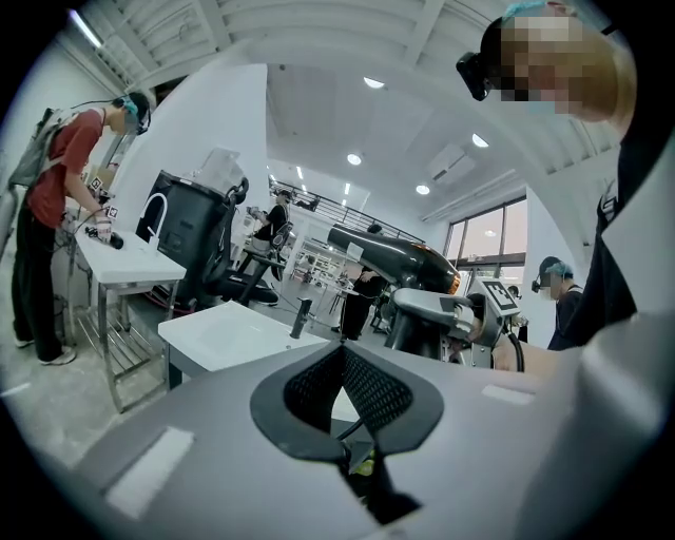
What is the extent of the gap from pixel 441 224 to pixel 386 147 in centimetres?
356.7

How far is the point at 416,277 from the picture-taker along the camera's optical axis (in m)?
0.227

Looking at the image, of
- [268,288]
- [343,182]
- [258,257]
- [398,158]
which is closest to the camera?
[258,257]

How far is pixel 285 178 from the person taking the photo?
20.833ft

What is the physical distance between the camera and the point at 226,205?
3.500 ft

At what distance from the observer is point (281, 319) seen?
1.889 m

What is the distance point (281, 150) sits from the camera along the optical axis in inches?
215.72

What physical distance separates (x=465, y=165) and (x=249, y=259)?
564.9 cm

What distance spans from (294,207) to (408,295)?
6415 mm

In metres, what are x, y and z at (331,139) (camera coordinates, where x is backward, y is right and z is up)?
(-4.586, -0.292, 4.302)

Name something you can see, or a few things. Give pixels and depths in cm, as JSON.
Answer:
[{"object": "counter", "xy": [227, 332], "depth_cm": 45.9}, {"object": "dryer", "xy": [391, 256], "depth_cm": 24.0}]

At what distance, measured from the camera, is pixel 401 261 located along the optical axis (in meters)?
0.234

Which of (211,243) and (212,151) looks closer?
(211,243)

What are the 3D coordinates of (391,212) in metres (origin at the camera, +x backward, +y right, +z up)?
(-6.156, 2.105, 2.183)

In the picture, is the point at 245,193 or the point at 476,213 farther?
the point at 476,213

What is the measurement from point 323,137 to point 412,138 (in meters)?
2.940

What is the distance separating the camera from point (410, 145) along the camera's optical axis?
3.796 meters

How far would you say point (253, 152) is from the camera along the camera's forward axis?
2.474 metres
